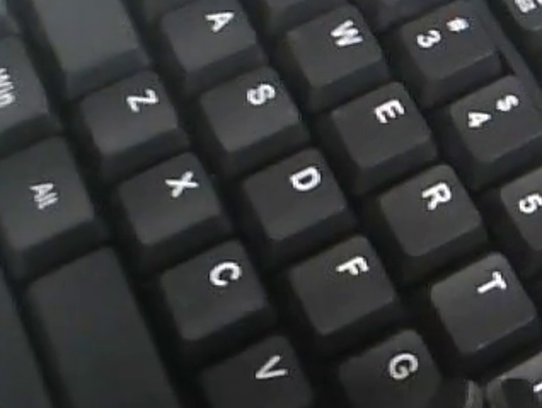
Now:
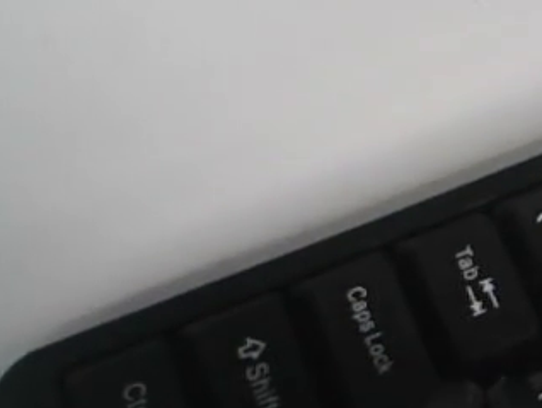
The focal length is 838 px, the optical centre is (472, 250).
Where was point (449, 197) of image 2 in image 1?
out of view
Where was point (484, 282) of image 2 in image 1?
out of view
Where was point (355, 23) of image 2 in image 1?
out of view
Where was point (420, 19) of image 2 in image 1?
out of view
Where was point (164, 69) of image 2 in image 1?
out of view
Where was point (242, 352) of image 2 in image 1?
out of view
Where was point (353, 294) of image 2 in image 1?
out of view
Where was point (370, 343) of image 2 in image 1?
out of view
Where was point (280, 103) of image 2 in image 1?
out of view
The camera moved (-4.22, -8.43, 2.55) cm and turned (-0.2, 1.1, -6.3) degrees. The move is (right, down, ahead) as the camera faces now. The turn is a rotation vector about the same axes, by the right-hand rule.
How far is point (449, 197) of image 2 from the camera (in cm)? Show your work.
Match in image 1: out of view, so can't triangulate
Depth by eye ≈ 14.9 cm
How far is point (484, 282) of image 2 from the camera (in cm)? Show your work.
Match in image 1: out of view, so can't triangulate
Depth by eye ≈ 14.1 cm
